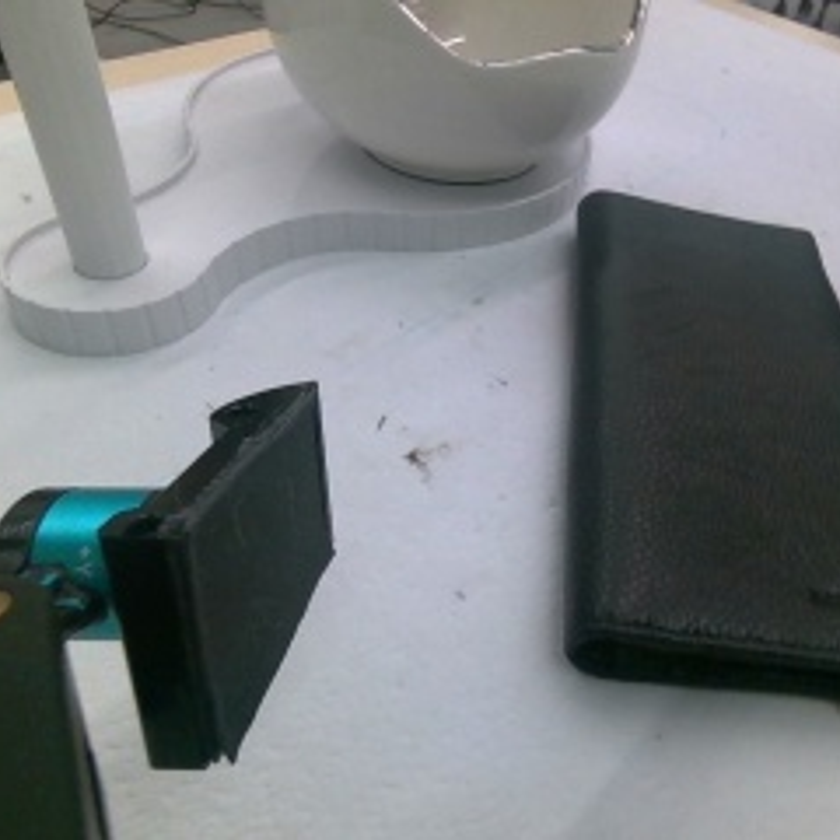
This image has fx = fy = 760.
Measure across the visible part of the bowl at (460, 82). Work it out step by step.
Physical size ≈ 10.8 cm
Opposite edges: (302, 91), (617, 91)
Size in the image = 617 - 302 = 315 px
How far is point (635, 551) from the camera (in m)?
0.171
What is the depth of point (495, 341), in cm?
24.6
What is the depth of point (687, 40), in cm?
49.9
